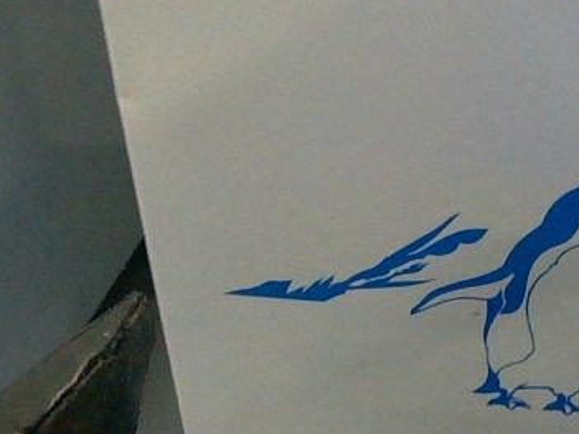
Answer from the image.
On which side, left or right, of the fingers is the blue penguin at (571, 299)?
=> right
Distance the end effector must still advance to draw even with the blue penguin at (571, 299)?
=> 0.118 meters
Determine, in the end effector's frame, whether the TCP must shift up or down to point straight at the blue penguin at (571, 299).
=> down
